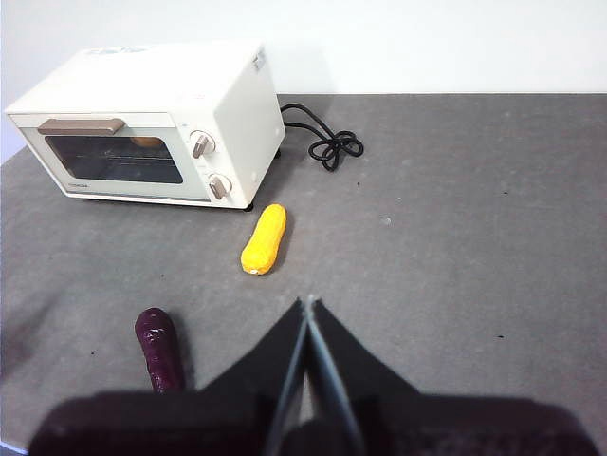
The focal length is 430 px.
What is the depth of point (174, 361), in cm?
51.1
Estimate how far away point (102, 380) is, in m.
0.531
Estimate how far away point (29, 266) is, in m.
0.697
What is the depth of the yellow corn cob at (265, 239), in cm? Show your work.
True size ~ 4.0 cm
Endpoints: (253, 233), (278, 246)
Apparent size = sqrt((278 - 253)**2 + (246 - 233)**2) = 28 px
Distance from the camera = focal length * true size / apparent size = 430 * 4.0 / 28 = 61.4 cm
